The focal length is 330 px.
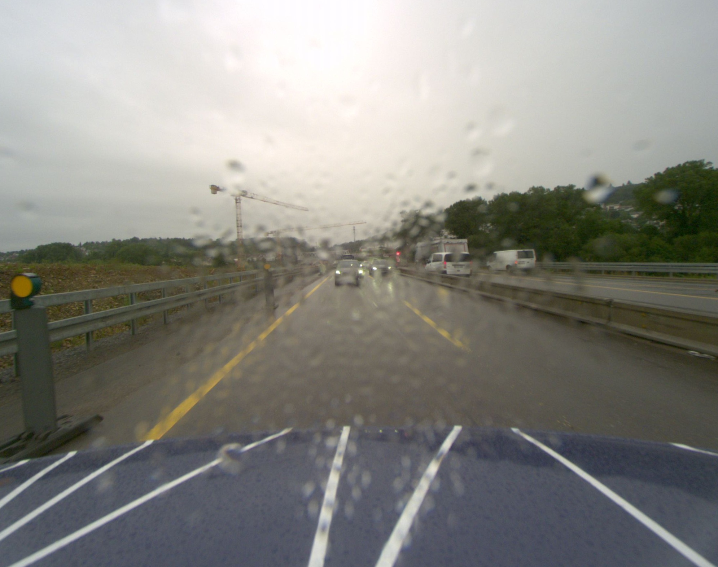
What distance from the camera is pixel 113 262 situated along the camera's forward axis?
18914 millimetres

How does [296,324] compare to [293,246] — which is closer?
[296,324]

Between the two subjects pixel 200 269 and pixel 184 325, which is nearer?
pixel 184 325

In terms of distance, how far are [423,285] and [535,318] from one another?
33.2 feet

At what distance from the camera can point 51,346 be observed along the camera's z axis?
4.87m

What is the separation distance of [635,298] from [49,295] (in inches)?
839

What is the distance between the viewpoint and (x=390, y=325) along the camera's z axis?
8.34m

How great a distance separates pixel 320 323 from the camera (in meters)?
8.68

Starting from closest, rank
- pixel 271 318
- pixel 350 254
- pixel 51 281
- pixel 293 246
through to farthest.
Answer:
pixel 271 318
pixel 51 281
pixel 293 246
pixel 350 254

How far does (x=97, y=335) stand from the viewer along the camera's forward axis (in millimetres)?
5769

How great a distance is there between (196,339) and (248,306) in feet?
16.5

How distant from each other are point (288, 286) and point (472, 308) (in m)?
12.8

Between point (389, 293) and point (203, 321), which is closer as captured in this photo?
point (203, 321)

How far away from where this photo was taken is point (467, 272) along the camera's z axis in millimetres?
19756

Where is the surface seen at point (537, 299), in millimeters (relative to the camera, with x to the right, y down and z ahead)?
(4792, 408, 9094)

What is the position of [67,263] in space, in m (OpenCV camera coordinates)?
(-13.51, -0.94, 14.68)

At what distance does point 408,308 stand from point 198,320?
21.3ft

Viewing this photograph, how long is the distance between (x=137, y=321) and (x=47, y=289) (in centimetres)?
936

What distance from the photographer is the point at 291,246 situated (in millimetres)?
31300

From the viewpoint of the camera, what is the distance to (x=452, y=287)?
16.1 meters

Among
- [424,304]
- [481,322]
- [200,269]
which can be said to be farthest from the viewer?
[200,269]

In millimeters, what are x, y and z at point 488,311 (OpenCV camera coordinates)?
(3929, 817, 10250)

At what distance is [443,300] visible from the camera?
41.9 feet
